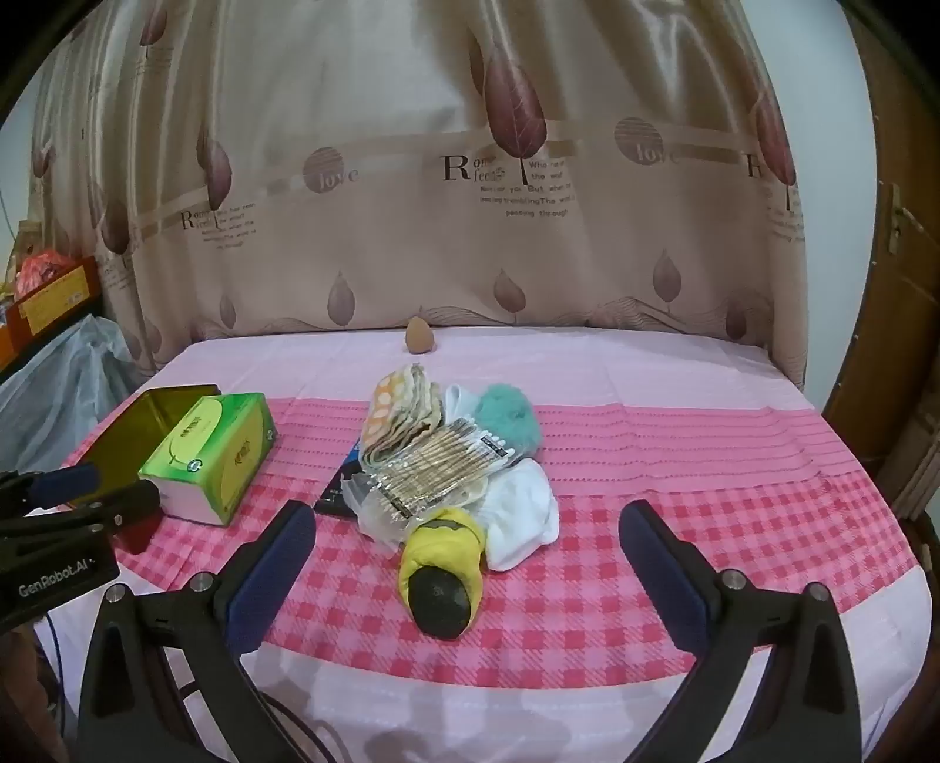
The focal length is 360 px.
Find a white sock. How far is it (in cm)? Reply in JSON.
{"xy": [522, 517], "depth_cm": 23.2}
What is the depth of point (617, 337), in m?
0.533
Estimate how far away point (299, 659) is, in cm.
16.9
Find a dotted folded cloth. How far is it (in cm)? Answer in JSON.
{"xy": [393, 417], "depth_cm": 29.7}
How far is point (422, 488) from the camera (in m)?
0.242
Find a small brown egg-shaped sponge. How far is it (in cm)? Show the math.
Position in the image: (419, 336)
Endpoints: (414, 316), (423, 353)
Size in the image = √((423 - 414)² + (353 - 316)²) = 38 px
Actual size ≈ 5.6 cm
Distance from the camera = focal length × actual size / size in the image = 360 × 5.6 / 38 = 53.1 cm
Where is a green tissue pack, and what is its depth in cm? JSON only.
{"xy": [212, 458], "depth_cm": 24.8}
